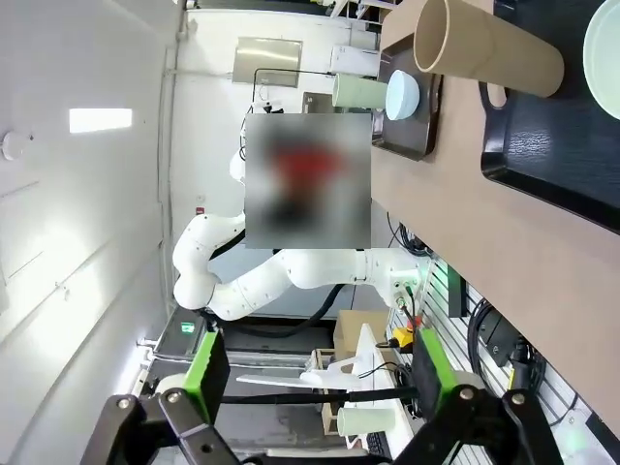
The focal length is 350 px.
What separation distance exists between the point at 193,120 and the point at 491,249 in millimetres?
4220

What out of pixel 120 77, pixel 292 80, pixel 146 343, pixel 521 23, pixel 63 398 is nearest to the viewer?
pixel 521 23

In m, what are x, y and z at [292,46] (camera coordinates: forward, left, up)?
(3.790, 0.271, 2.332)

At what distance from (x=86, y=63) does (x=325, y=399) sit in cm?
271.2

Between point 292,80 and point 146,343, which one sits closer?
point 146,343

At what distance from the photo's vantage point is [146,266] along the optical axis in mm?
3572

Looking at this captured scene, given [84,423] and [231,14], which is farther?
[231,14]

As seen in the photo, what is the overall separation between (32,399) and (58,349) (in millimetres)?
444

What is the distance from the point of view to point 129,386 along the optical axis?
294.9cm

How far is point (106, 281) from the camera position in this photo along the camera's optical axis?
2.606 metres

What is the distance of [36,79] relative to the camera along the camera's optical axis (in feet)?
4.769

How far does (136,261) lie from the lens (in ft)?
10.756

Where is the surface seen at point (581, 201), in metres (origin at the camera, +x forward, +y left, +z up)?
(0.274, -0.263, 0.038)

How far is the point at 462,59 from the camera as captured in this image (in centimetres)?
27.5

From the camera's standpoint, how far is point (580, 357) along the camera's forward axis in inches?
10.44

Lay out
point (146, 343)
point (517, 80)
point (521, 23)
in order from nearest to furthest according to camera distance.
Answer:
1. point (517, 80)
2. point (521, 23)
3. point (146, 343)

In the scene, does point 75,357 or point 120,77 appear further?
point 120,77

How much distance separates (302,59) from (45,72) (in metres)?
2.998

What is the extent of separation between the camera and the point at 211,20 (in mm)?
3620

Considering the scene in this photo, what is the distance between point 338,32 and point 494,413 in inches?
176.48

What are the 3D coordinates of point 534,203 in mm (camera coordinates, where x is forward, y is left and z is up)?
(362, -262, 43)

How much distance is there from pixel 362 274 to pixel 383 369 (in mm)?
349

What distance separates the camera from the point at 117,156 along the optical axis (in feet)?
9.002
